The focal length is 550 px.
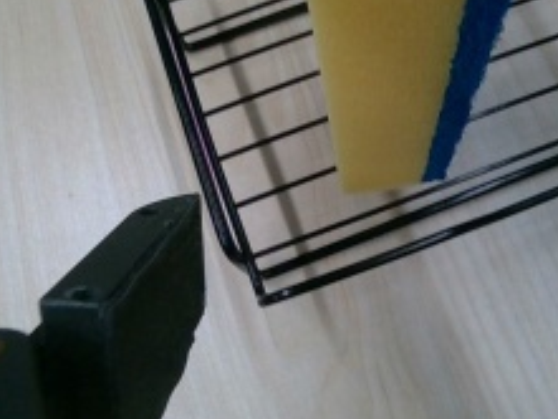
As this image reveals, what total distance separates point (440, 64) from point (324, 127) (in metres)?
0.119

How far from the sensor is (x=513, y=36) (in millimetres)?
218

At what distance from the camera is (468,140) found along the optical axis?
0.686 ft

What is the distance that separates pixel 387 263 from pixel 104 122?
131mm

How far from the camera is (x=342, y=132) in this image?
12.8cm

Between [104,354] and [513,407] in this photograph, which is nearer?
[104,354]

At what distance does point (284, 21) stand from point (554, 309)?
160 millimetres

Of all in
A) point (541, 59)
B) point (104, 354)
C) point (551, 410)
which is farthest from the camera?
point (541, 59)

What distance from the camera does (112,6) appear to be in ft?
0.838

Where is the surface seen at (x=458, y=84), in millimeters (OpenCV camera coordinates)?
(37, -26, 110)

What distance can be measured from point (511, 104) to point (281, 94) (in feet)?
0.307

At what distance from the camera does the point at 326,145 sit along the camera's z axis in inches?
8.56

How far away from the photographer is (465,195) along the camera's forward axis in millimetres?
201

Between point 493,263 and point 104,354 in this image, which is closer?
point 104,354

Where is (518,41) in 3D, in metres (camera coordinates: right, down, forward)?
(0.101, -0.070, 0.217)

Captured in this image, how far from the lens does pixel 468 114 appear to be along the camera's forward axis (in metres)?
0.123

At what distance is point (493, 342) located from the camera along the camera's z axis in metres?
0.186

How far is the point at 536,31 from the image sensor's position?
0.713 feet

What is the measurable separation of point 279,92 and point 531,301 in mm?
128

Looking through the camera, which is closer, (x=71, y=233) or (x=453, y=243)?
(x=453, y=243)

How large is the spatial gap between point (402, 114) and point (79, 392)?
0.084m

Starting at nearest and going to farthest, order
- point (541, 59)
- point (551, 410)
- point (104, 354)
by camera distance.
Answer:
point (104, 354)
point (551, 410)
point (541, 59)

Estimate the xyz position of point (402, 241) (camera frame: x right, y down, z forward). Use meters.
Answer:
(0.047, 0.012, 0.202)
